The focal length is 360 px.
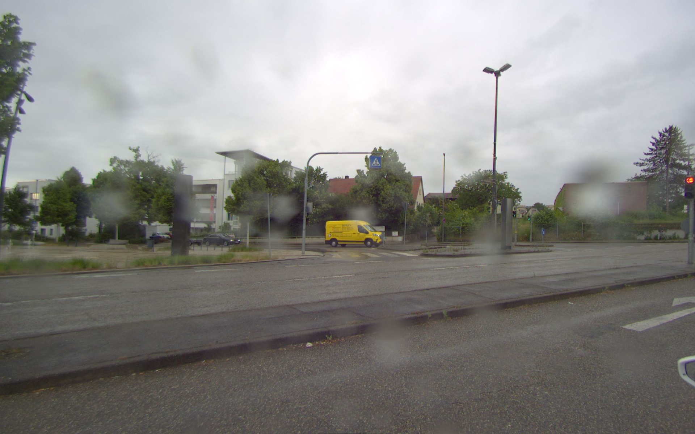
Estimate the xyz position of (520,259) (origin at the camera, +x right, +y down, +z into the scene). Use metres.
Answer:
(6.91, 1.56, 14.45)

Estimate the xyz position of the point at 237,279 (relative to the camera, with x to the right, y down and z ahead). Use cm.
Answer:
(-281, 144, 891)

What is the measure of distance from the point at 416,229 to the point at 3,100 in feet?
142

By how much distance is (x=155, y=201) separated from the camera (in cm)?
3073

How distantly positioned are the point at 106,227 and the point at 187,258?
60.4m

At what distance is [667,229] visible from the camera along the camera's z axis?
128ft

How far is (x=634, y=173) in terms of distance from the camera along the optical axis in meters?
77.4

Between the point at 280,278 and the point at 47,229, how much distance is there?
303 feet

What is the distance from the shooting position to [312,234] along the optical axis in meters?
48.4

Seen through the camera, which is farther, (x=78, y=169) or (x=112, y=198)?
(x=78, y=169)

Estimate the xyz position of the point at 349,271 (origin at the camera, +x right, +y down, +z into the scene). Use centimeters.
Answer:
(-2, 148, 1064)

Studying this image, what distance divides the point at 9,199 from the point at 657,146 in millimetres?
102061

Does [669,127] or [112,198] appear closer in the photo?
[112,198]

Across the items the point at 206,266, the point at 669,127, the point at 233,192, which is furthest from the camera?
the point at 669,127

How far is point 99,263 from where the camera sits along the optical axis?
11.4m

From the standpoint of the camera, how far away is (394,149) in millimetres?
43639

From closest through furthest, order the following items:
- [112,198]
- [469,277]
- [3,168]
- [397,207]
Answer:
[469,277]
[3,168]
[112,198]
[397,207]

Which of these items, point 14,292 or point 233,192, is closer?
point 14,292

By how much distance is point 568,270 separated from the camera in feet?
32.4

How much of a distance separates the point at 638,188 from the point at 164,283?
273 feet

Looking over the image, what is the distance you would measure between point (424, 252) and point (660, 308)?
11.5m

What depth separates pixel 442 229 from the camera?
42832 millimetres

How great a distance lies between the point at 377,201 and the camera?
142 ft
